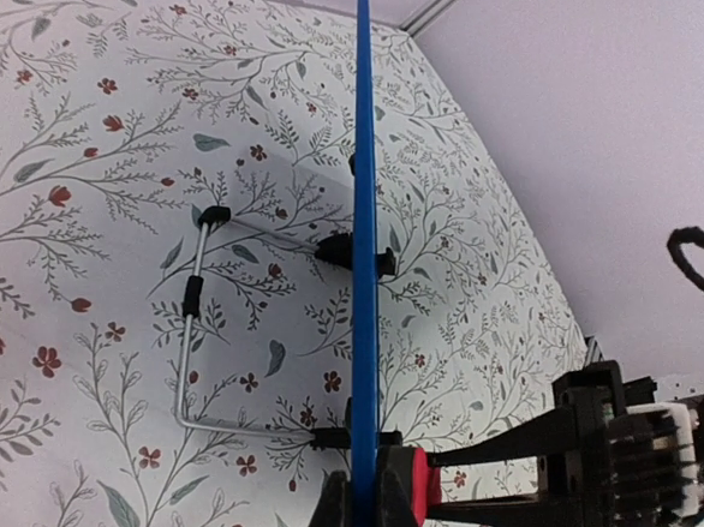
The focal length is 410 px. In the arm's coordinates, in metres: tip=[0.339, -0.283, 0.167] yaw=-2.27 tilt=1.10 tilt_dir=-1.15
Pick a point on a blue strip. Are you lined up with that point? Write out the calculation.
Blue strip: at (363, 265)
Spot straight below the gripper: (179, 470)
Gap right in the image ≈ -0.006 m (measured parallel to the ground, though from here the point appears right of the landing spot)
Gap up in the image ≈ 0.057 m
Image right, in the arm's axes = (cos(yaw), sin(yaw)) = (cos(-2.27), sin(-2.27)) = (-0.644, -0.765)
Image up, in the arm's axes = (-sin(yaw), cos(yaw)) = (0.765, -0.644)
Move = gap right * image right + gap up * image up = -0.006 * (-0.644, -0.765) + 0.057 * (0.765, -0.644) = (0.047, -0.032) m
New position = tip + move = (0.339, -0.283) + (0.047, -0.032) = (0.386, -0.315) m
Distance to move = sqrt(0.047^2 + (-0.032)^2) = 0.057 m
Lined up (within 0.02 m)? 0.057 >= 0.02, so no
